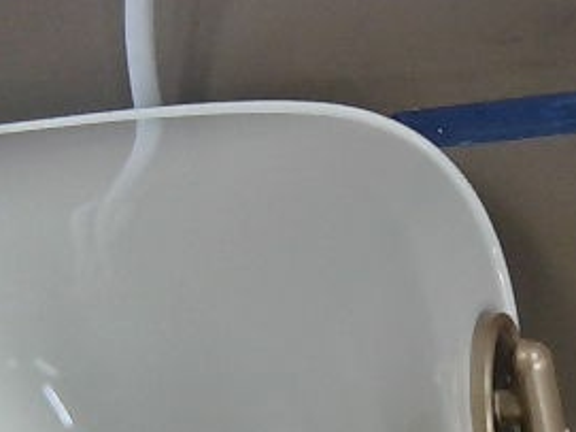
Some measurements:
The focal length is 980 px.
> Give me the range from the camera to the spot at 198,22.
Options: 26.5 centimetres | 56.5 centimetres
26.5 centimetres
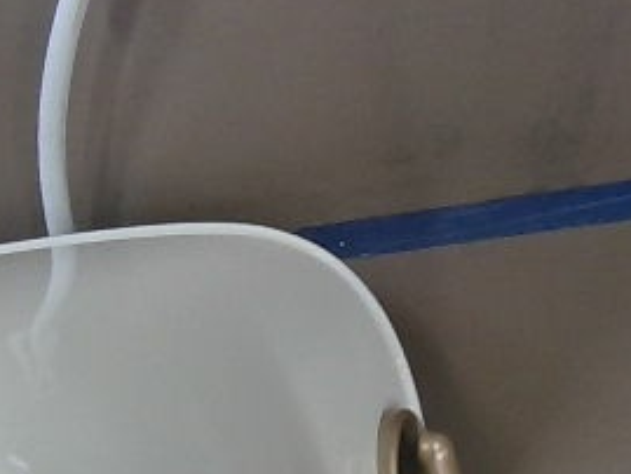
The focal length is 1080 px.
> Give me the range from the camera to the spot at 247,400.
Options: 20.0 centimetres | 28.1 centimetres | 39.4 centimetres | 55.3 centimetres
20.0 centimetres
